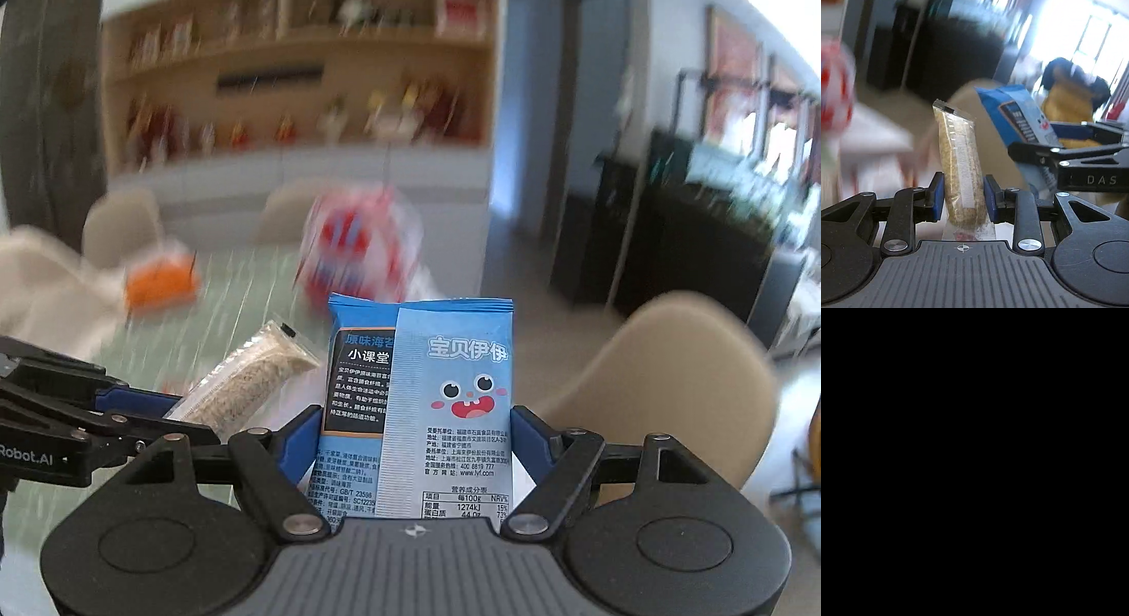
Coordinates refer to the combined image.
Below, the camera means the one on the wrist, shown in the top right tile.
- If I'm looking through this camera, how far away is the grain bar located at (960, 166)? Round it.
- 0.15 m, roughly.
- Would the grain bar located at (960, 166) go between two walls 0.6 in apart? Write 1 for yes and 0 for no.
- 0
